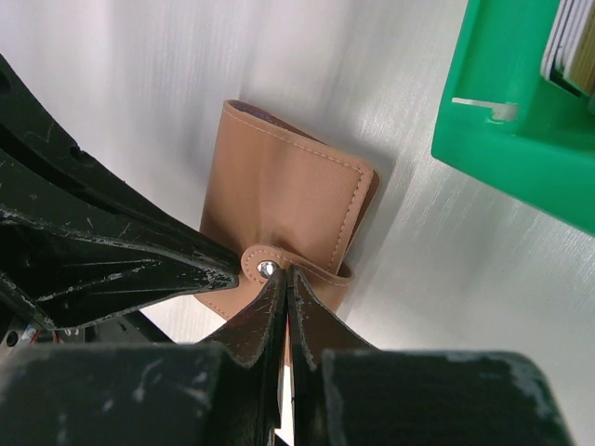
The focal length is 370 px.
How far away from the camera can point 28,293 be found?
140 mm

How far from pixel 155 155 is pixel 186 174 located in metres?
0.03

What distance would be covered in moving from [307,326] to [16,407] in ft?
0.21

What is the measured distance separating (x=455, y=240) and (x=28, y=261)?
0.531ft

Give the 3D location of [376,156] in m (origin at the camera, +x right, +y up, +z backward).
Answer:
(0.030, 0.027, -0.141)

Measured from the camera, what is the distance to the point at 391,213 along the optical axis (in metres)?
0.14

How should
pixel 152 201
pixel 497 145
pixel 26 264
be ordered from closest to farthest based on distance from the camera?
pixel 497 145
pixel 26 264
pixel 152 201

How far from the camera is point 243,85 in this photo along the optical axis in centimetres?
16.9

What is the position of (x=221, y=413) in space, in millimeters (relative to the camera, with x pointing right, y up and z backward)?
(-7, -16, -31)

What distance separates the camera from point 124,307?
0.522 feet

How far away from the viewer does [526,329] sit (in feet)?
0.41

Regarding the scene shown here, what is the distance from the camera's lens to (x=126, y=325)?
0.926ft

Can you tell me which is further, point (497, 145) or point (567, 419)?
point (567, 419)

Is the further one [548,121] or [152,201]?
[152,201]

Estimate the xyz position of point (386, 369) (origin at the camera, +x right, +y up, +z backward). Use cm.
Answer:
(0.8, -1.3, -3.3)

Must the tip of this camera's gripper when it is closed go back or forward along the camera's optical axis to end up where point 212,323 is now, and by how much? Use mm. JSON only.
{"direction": "forward", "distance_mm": 75}

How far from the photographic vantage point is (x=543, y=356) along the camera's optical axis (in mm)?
123

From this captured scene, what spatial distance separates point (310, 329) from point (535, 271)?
0.08 metres

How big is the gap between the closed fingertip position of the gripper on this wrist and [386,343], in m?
0.05

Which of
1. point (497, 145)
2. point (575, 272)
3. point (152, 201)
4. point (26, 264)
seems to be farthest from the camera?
point (152, 201)

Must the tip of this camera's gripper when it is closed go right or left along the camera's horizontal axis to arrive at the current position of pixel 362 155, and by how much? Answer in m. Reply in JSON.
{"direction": "right", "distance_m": 0.029}

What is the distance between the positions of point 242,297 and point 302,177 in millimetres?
69

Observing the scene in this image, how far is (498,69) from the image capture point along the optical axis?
7.8 cm

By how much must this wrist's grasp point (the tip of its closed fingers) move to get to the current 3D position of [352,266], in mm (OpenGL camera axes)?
(28, 3, -9)

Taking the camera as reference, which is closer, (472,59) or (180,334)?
(472,59)

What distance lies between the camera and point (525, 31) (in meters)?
0.07

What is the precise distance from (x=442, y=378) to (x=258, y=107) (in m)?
0.15
